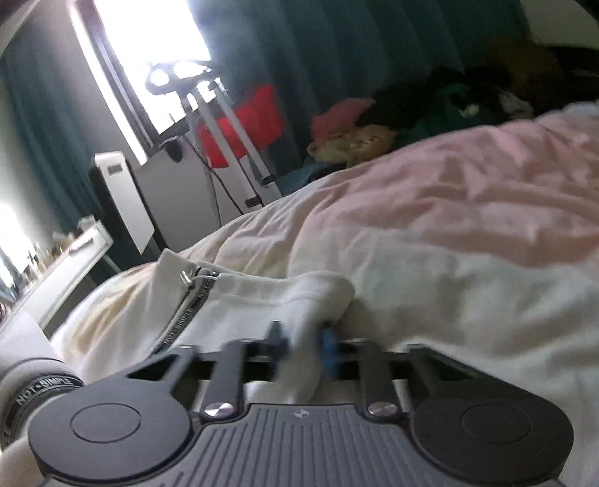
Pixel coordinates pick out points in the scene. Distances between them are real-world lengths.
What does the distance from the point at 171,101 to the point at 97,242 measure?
2.959 ft

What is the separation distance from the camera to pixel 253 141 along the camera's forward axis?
91.9 cm

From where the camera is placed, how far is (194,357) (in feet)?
0.285

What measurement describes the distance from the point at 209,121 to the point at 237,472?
86.0 centimetres

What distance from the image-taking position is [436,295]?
0.437 ft

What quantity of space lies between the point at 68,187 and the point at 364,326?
1.936 m

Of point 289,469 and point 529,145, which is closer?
point 289,469

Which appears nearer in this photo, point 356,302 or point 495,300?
point 495,300

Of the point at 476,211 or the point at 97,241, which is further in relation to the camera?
the point at 97,241

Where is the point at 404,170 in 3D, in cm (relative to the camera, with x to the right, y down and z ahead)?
(8.7, -7.8, 22.2)

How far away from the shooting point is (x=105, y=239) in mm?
1327

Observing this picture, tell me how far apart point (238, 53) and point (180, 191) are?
31.63 inches

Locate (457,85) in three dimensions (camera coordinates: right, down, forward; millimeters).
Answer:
(560, -641, 763)

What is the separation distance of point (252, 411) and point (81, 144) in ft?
6.092

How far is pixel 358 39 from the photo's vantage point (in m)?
0.987

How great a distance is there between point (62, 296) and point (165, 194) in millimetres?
810

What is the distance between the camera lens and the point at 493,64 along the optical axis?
3.116 feet

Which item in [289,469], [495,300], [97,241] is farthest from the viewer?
[97,241]

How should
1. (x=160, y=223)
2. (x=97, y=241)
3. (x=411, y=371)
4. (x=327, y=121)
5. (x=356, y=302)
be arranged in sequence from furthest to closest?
1. (x=160, y=223)
2. (x=97, y=241)
3. (x=327, y=121)
4. (x=356, y=302)
5. (x=411, y=371)

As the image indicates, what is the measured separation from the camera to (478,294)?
4.84 inches

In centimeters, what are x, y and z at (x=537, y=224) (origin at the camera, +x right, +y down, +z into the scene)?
(14.6, -2.3, 12.9)

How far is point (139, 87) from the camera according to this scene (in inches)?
46.52

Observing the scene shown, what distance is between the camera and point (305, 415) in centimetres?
6.0
